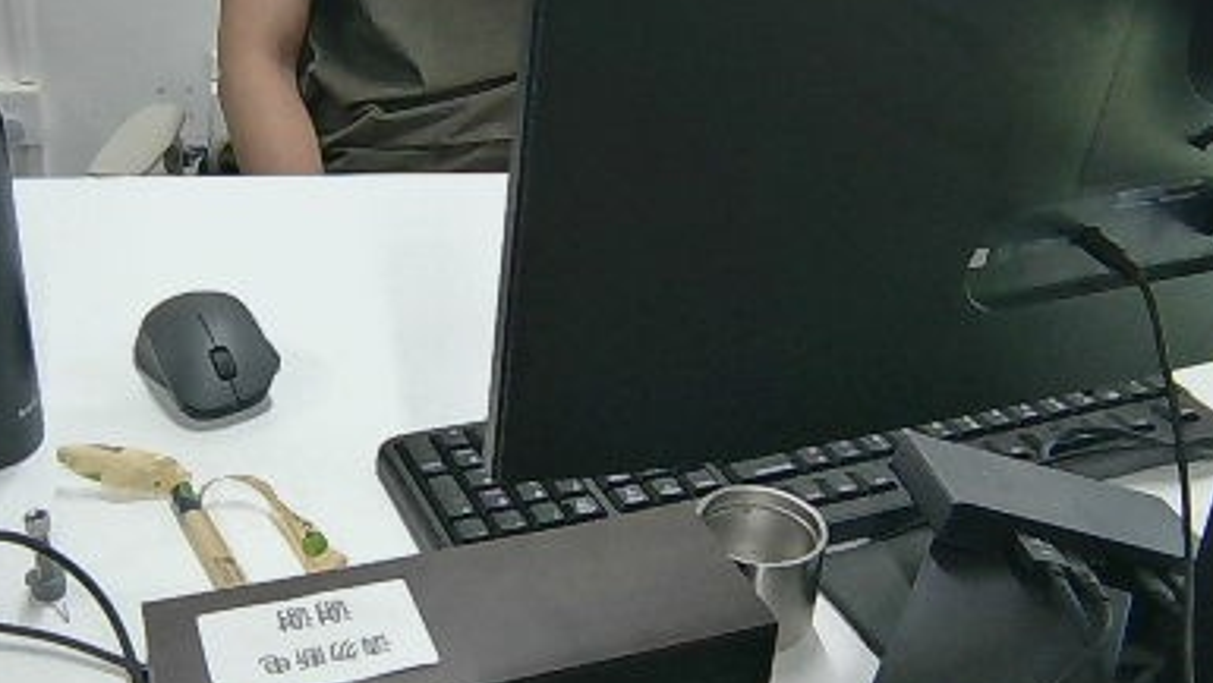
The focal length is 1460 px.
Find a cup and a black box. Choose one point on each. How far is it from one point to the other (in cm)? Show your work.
Cup: at (767, 530), depth ~ 64.6 cm
Black box: at (612, 640), depth ~ 53.7 cm
Gap in the image plane ~ 8.0 cm
Depth gap = 64.6 - 53.7 = 10.9 cm
Straight-line distance = sqrt(gap in the image plane**2 + depth gap**2) = sqrt(8.0**2 + 10.9**2) = 13.5 cm
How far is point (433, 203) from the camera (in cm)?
103.8
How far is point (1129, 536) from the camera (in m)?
0.639
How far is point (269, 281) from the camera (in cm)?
92.1
